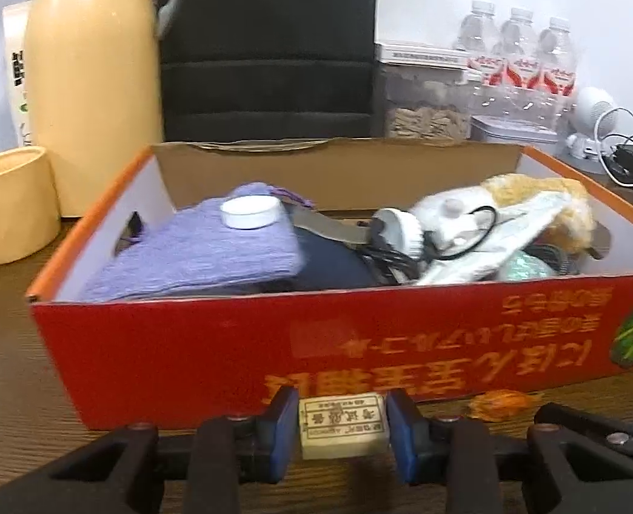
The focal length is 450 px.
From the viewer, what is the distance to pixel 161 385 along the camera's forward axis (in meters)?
0.165

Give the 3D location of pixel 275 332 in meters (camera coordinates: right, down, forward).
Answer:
(-0.014, 0.026, 0.157)

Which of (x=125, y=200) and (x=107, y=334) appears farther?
(x=125, y=200)

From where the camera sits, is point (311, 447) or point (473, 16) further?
point (473, 16)

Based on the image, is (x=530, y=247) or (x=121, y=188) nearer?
(x=530, y=247)

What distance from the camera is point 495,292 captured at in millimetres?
161

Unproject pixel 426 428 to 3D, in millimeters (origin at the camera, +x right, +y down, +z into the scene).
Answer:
(26, 41, 101)

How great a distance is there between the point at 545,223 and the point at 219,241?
0.560 ft

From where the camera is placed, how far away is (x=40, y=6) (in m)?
0.308

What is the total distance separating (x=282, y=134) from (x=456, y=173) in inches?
8.83

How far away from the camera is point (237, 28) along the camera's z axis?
46.8 centimetres

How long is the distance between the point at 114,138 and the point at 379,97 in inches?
12.59

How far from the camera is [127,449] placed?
8.3cm

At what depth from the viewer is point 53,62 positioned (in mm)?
326

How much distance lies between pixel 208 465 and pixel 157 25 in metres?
0.409

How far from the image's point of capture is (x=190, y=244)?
21.0 centimetres

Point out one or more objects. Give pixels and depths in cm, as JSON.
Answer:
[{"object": "black paper bag", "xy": [268, 21], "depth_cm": 46.5}, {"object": "plush toy", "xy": [574, 223], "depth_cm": 25.3}, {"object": "small beige eraser-like block", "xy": [341, 425], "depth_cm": 13.6}, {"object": "white cap", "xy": [250, 212], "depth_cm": 22.4}, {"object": "small orange dried bud", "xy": [499, 402], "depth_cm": 18.5}, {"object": "purple pouch", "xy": [202, 252], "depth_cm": 19.8}]

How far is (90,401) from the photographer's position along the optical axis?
16.6 cm
